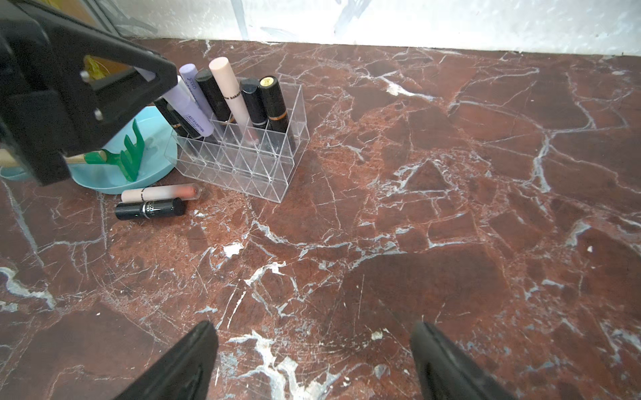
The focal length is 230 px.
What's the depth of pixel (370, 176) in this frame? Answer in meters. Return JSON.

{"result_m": 0.263}

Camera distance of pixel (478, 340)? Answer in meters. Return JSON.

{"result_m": 0.180}

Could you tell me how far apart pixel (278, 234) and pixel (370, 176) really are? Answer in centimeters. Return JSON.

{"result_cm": 12.1}

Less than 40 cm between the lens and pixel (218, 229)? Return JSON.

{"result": true}

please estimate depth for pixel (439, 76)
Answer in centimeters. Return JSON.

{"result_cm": 33.2}

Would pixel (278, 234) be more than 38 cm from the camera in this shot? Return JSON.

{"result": false}

